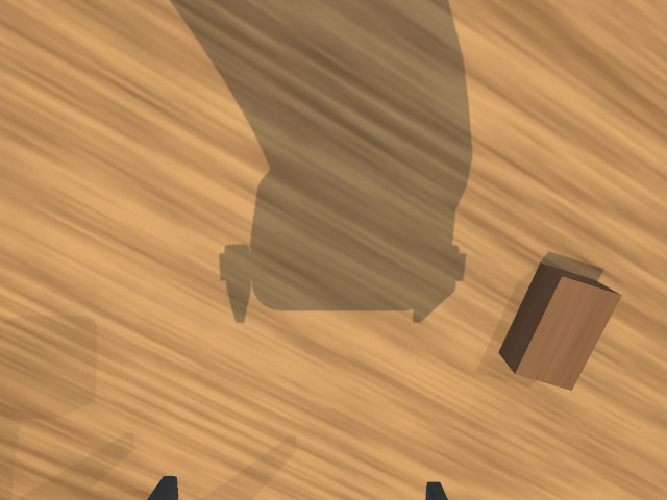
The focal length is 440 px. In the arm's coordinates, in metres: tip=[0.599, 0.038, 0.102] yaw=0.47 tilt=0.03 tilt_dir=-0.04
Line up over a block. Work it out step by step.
Block: pixel (558, 326)
Where the gripper would land: (310, 354)
Offset right in the image ≈ 0.106 m
Offset up in the image ≈ 0.023 m
Image right, in the arm's axes = (cos(yaw), sin(yaw)) = (cos(0.47), sin(0.47)) = (0.892, 0.453)
Image up, in the arm's axes = (-sin(yaw), cos(yaw)) = (-0.453, 0.892)
Move = offset right * image right + offset up * image up = 0.106 * (0.892, 0.453) + 0.023 * (-0.453, 0.892) = (0.084, 0.069) m
Target = tip + move = (0.599, 0.038) + (0.084, 0.069) = (0.683, 0.107) m
Length of the move = sqrt(0.084^2 + 0.069^2) = 0.109 m
Lined up before moving (within 0.02 m)? 0.109 >= 0.02, so no
